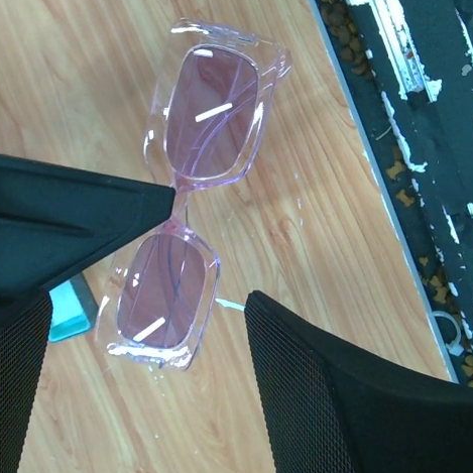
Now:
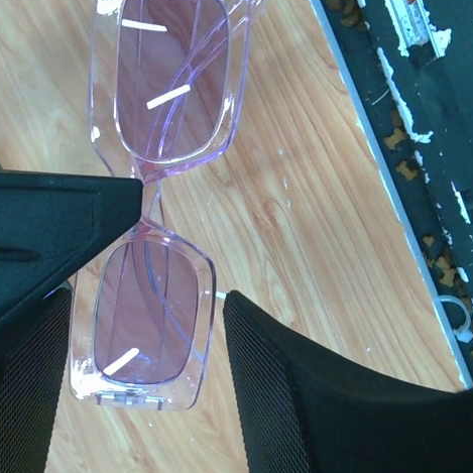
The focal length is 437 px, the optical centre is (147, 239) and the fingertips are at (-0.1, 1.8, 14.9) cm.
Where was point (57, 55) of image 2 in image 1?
[105, 86]
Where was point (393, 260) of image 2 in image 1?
[392, 273]
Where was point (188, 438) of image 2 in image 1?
[192, 450]
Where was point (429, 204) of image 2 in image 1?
[424, 227]
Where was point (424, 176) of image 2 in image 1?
[419, 201]
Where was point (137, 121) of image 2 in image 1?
[179, 145]
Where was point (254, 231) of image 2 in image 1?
[269, 246]
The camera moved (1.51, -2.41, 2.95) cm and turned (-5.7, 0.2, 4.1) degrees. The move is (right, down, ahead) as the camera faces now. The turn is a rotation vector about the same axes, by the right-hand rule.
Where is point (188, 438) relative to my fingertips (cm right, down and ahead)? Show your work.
Match in image 1: (192, 450)
Lens distortion: small
With the camera's turn undone = (192, 450) rotated by (5.7, -0.2, -4.1) degrees = (201, 395)
Parallax in y = 395 - 438 = -43 px
Pixels from centre = 395 - 239 = 156 px
Depth = (focal length * move down - pixels from centre * move ahead) / parallax = (437 * (-2.41) - 156 * 2.95) / (-43) = (-1053.17 - 460.2) / (-43) = -1513.37 / (-43) = 35.2 cm
Right of the camera = (x - centre x) * depth / focal length = (188 - 147) * 35.2 / 437 = 3.3 cm
Down from the camera = (y - centre y) * depth / focal length = (438 - 239) * 35.2 / 437 = 16.0 cm
From the fingertips = (right, down, depth) - fingertips = (3.3, 16.0, 35.2) - (-0.1, 1.8, 14.9) = (3.4, 14.2, 20.3) cm
Between the fingers? no
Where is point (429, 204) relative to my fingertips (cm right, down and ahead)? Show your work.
Match in image 1: (424, 227)
Lens distortion: small
With the camera's turn undone = (424, 227) rotated by (5.7, -0.2, -4.1) degrees = (421, 163)
Parallax in y = 163 - 204 = -41 px
Pixels from centre = 163 - 239 = -76 px
Depth = (focal length * move down - pixels from centre * move ahead) / parallax = (437 * (-2.41) - (-76) * 2.95) / (-41) = (-1053.17 - (-224.2)) / (-41) = -828.97 / (-41) = 20.2 cm
Right of the camera = (x - centre x) * depth / focal length = (429 - 147) * 20.2 / 437 = 13.0 cm
Down from the camera = (y - centre y) * depth / focal length = (204 - 239) * 20.2 / 437 = -1.6 cm
From the fingertips = (right, down, depth) - fingertips = (13.0, -1.6, 20.2) - (-0.1, 1.8, 14.9) = (13.1, -3.4, 5.3) cm
Between the fingers? no
